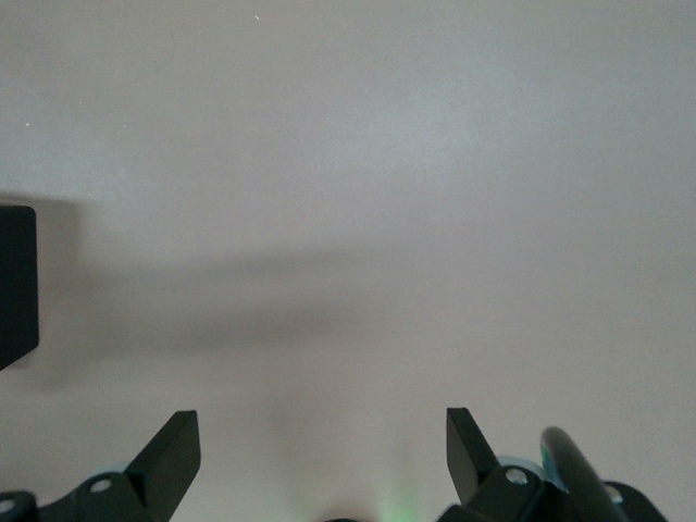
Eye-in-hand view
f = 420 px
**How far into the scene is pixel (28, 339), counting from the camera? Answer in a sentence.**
Relative to the camera, pixel (28, 339) sits at a depth of 61.8 centimetres.

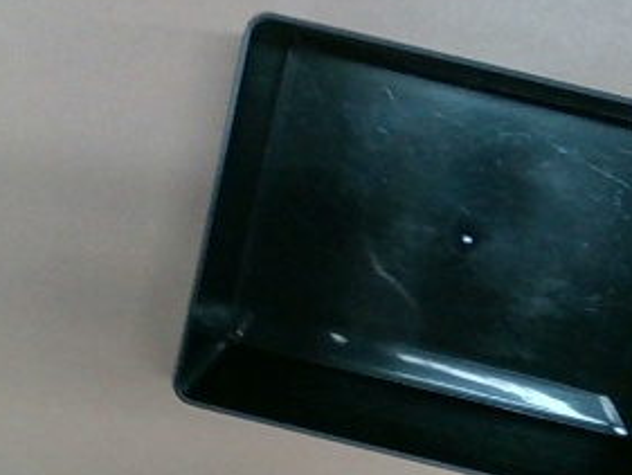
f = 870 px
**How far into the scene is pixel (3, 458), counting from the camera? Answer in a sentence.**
Relative to the camera, pixel (3, 458) sits at a depth of 67.7 centimetres.

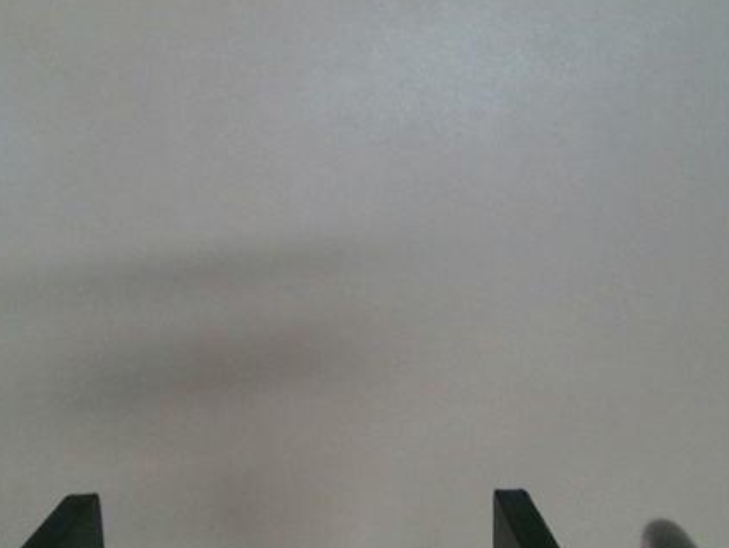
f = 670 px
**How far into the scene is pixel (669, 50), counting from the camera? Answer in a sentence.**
Relative to the camera, pixel (669, 50) sits at a depth of 59.3 centimetres.

